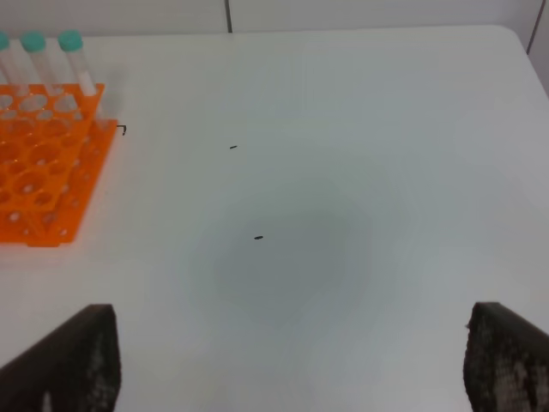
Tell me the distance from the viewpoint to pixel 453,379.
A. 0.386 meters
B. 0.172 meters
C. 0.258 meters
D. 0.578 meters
A. 0.386 meters
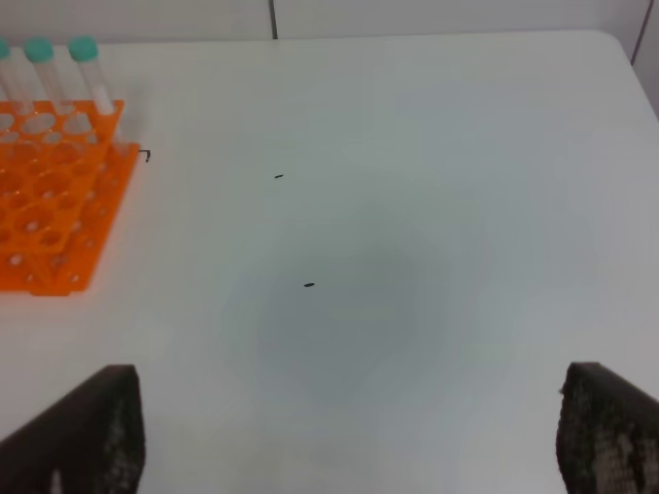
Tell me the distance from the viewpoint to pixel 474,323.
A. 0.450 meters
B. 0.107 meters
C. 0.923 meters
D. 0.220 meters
A. 0.450 meters
